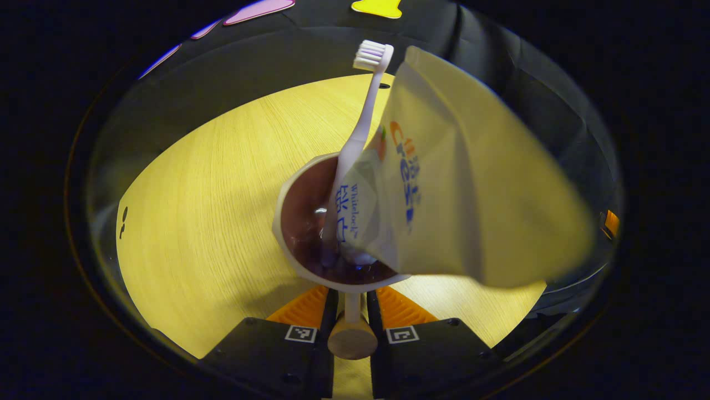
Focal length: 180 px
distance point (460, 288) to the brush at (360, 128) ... 0.19 m.
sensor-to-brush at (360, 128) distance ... 0.10 m.
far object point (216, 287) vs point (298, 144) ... Point (298, 144).
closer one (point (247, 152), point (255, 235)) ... Point (255, 235).
